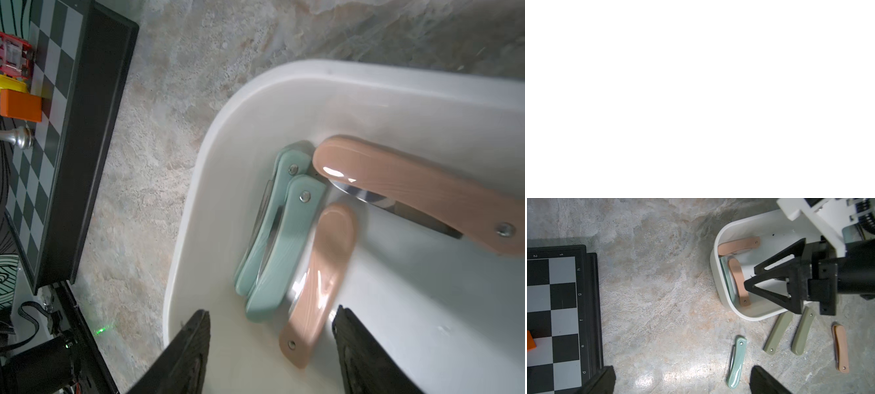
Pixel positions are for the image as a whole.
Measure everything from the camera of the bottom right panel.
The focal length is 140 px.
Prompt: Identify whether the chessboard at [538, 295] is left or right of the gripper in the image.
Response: I'd say left.

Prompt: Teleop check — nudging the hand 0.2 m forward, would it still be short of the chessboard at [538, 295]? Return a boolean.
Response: false

